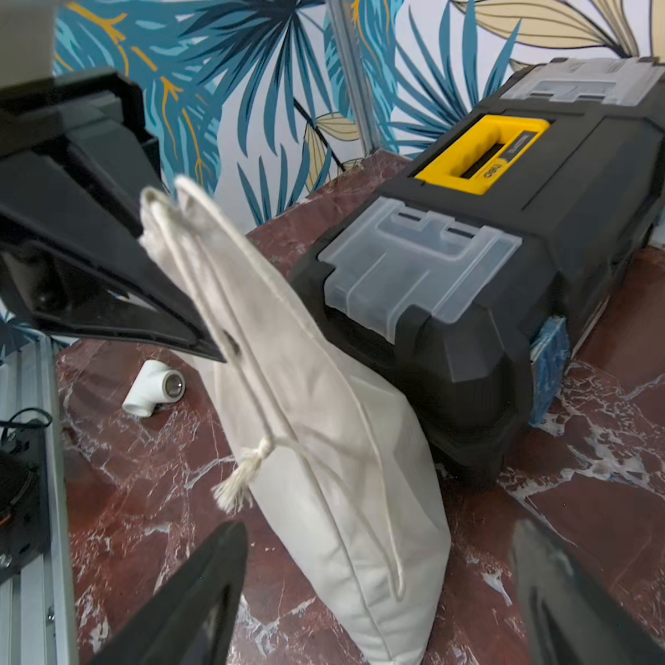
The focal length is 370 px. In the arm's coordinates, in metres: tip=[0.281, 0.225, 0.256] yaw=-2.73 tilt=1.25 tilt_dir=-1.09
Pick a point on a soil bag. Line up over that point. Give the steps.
Soil bag: pixel (315, 414)
Spot straight below the gripper: (445, 656)
Offset right in the image ≈ -0.026 m
Offset up in the image ≈ 0.044 m
Image right, in the arm's axes = (cos(yaw), sin(yaw)) = (cos(-2.73), sin(-2.73)) = (-0.916, -0.400)
Image up, in the arm's axes = (-sin(yaw), cos(yaw)) = (0.400, -0.916)
Move = offset right · image right + offset up · image up = -0.026 · (-0.916, -0.400) + 0.044 · (0.400, -0.916) = (0.041, -0.030) m
Goal = tip + move = (0.281, 0.225) + (0.041, -0.030) = (0.322, 0.195) m
Distance to move = √(0.041² + (-0.030)²) = 0.051 m
Lined up before the move (within 0.02 m)? 0.051 ≥ 0.02, so no
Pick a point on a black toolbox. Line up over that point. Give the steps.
Black toolbox: pixel (516, 230)
Spot straight below the gripper: (445, 656)
Offset right in the image ≈ 0.085 m
Offset up in the image ≈ 0.194 m
Image right, in the arm's axes = (cos(yaw), sin(yaw)) = (cos(-2.73), sin(-2.73)) = (-0.916, -0.400)
Image up, in the arm's axes = (-sin(yaw), cos(yaw)) = (0.400, -0.916)
Move = offset right · image right + offset up · image up = 0.085 · (-0.916, -0.400) + 0.194 · (0.400, -0.916) = (0.000, -0.212) m
Goal = tip + move = (0.281, 0.225) + (0.000, -0.212) = (0.281, 0.013) m
Distance to move = √(0.000² + (-0.212)²) = 0.212 m
Lined up before the move (within 0.02 m)? 0.212 ≥ 0.02, so no
